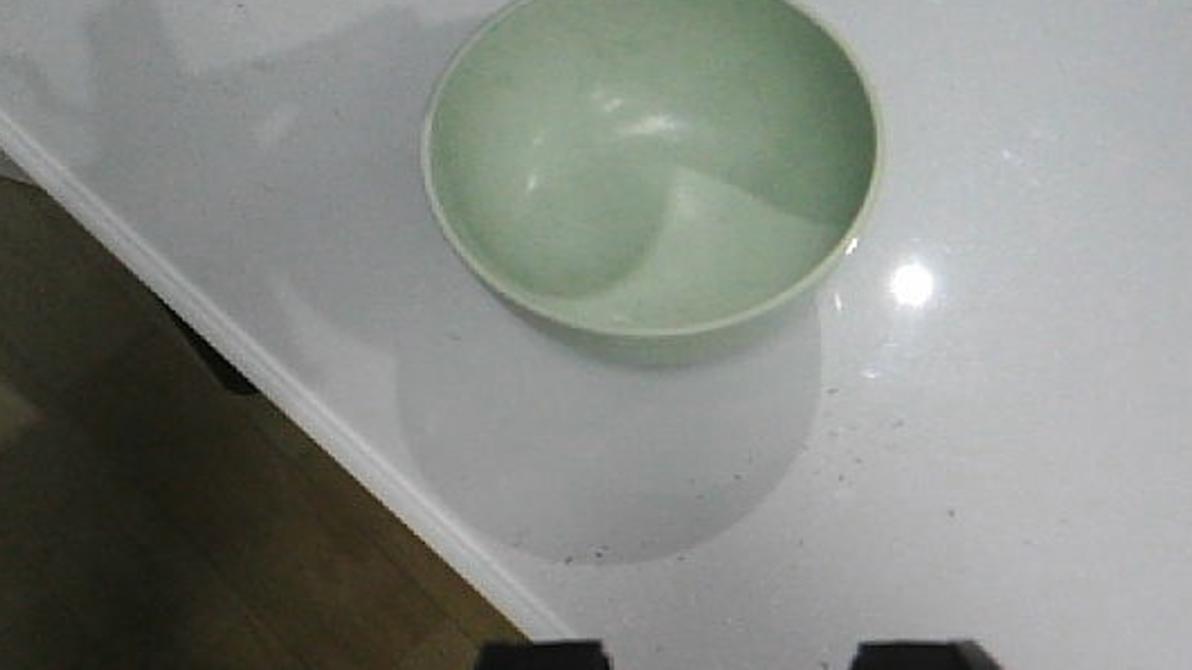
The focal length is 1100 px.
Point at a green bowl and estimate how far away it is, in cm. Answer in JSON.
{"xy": [651, 140], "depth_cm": 37.2}
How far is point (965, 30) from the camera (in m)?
0.416
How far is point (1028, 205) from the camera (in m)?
0.384
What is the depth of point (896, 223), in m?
0.380
